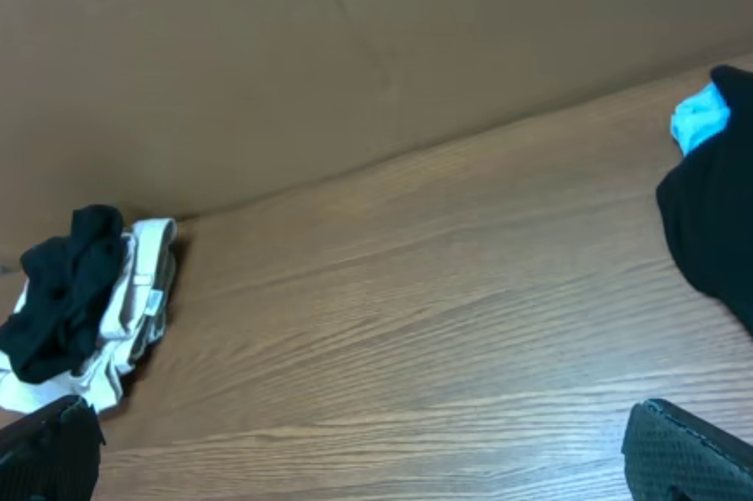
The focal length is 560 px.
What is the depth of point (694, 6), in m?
0.641
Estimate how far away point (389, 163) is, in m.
0.844
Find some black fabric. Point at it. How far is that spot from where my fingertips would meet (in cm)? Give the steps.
Where the fingertips would meet: pixel (359, 427), depth ≈ 9.5 cm
Black fabric: pixel (44, 337), depth ≈ 73.9 cm
Forward = object depth - fingertip depth = 73.9 - 9.5 = 64.4 cm
Right of the fingertips ≈ -41.9 cm
Down from the fingertips ≈ 11.9 cm
Total distance = sqrt(forward^2 + right^2 + down^2) = sqrt(64.4^2 + (-41.9)^2 + 11.9^2) = 77.7 cm
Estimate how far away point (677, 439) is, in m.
0.080
